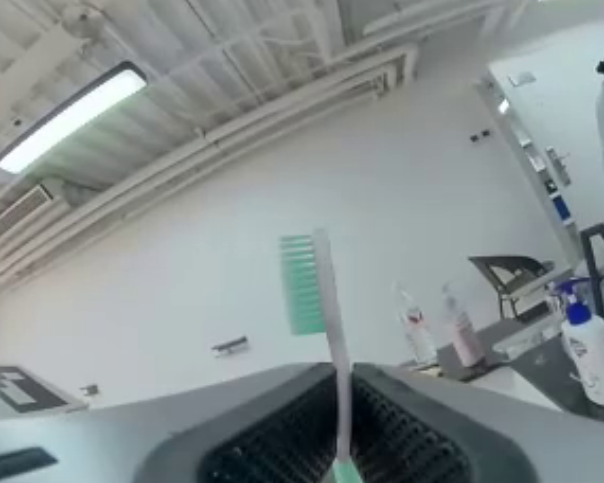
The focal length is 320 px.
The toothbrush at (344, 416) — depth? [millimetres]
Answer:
Around 102 mm.
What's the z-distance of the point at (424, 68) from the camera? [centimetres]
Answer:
Around 249.9 cm.
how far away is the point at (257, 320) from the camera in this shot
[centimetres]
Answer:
Around 263.7 cm.
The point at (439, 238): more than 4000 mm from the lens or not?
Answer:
No.
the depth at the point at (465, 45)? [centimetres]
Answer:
Around 242.2 cm.
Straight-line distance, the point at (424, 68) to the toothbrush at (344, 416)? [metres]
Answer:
Around 3.080 m.
